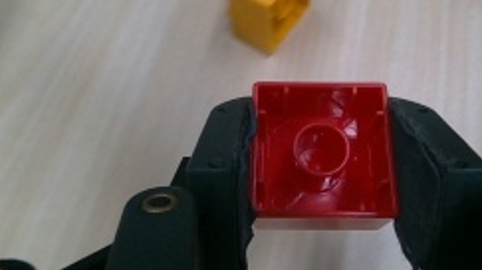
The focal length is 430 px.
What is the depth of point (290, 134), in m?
0.10
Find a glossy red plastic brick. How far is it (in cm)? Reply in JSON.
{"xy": [322, 159], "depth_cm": 9.3}
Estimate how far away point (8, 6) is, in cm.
18.4
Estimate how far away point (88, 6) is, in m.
0.18
